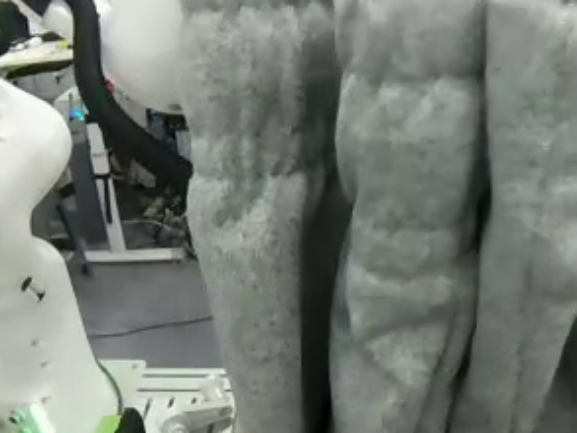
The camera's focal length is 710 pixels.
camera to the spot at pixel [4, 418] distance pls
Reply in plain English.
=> The spot at pixel [4, 418] is at a depth of 78.4 cm.
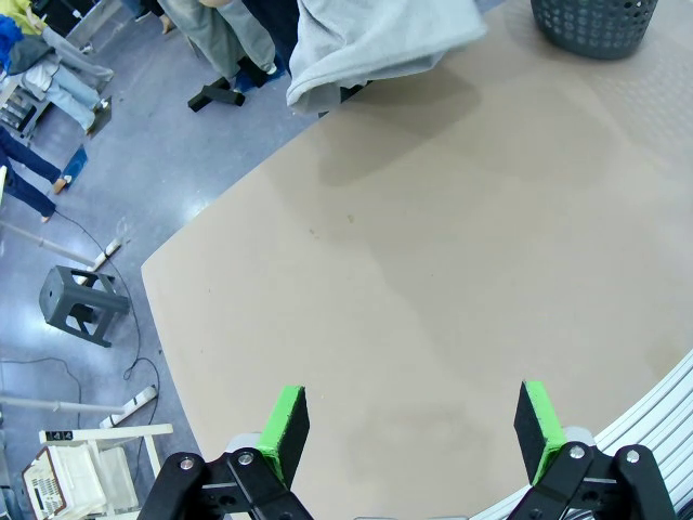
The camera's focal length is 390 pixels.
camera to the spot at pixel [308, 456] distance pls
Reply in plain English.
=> The spot at pixel [308, 456] is at a depth of 45.4 cm.
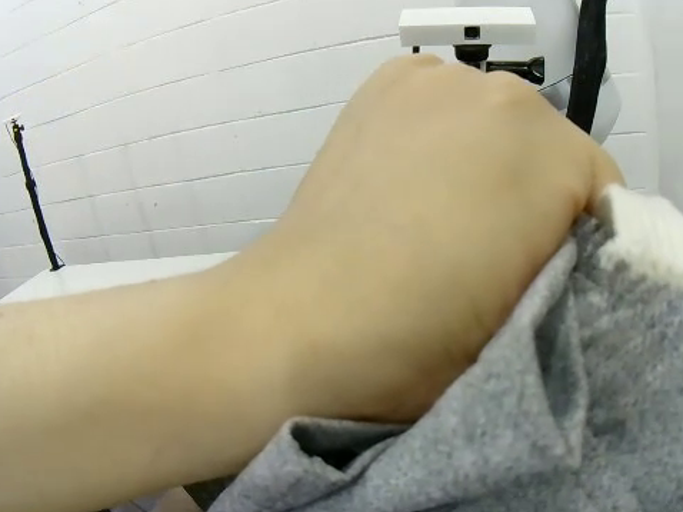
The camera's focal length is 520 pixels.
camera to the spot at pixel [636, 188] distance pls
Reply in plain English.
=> The spot at pixel [636, 188] is at a depth of 154.1 cm.
